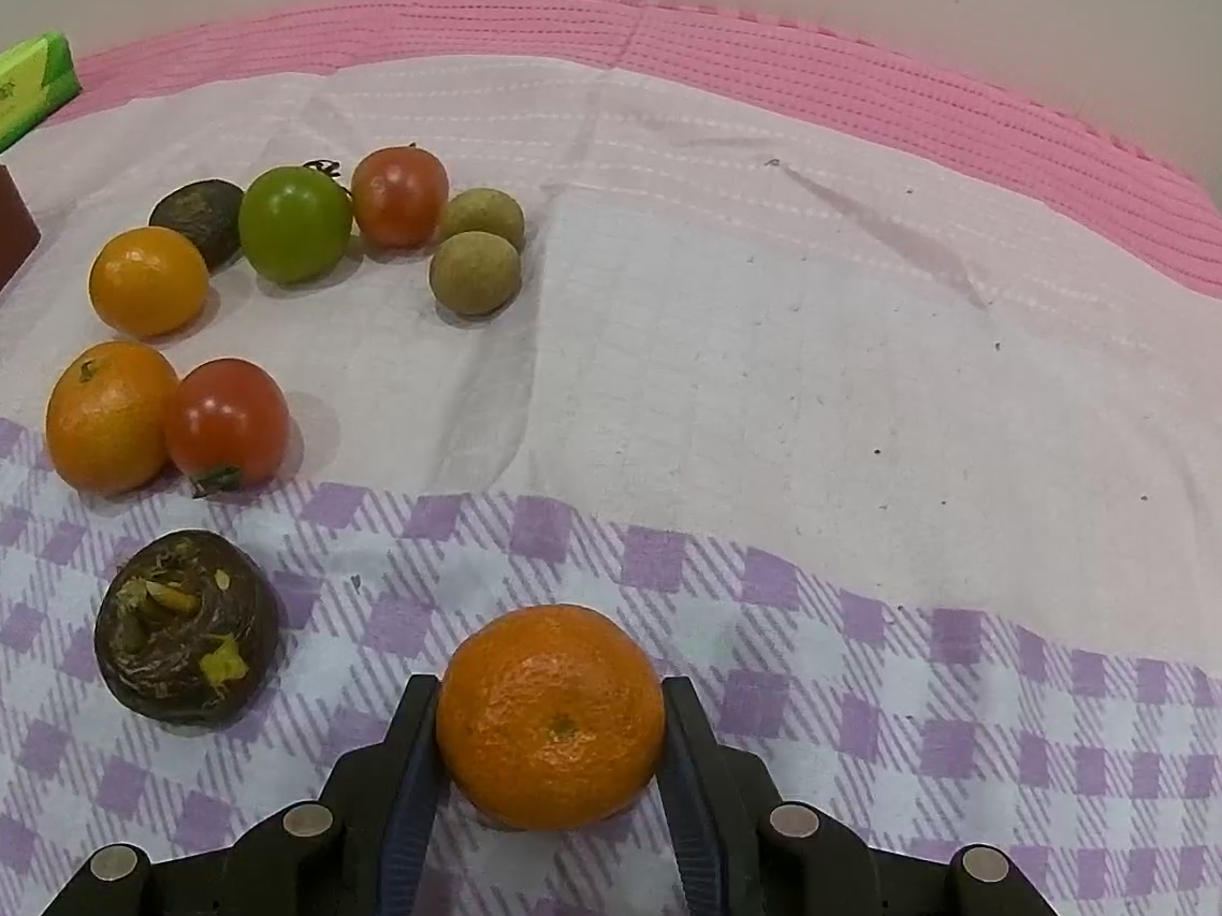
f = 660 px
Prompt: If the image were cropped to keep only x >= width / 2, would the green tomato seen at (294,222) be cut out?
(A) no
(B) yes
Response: (B)

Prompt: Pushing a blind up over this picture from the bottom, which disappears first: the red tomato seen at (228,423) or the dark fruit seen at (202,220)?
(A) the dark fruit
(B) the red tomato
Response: (B)

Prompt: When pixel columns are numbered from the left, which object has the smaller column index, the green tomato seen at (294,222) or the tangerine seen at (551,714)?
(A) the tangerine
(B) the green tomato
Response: (B)

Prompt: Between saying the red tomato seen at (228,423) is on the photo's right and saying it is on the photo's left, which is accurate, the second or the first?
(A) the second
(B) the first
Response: (A)

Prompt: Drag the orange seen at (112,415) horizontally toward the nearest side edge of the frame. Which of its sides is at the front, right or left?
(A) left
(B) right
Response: (A)

